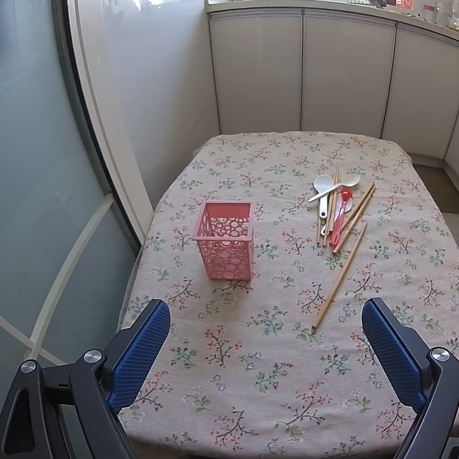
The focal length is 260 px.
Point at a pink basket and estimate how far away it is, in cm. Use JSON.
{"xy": [219, 253], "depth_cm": 35.5}
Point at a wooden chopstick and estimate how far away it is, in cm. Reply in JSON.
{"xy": [342, 276], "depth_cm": 39.6}
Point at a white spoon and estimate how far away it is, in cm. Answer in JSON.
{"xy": [351, 181], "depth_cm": 58.2}
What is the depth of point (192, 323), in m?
0.349
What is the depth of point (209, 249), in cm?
34.8
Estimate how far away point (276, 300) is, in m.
0.377
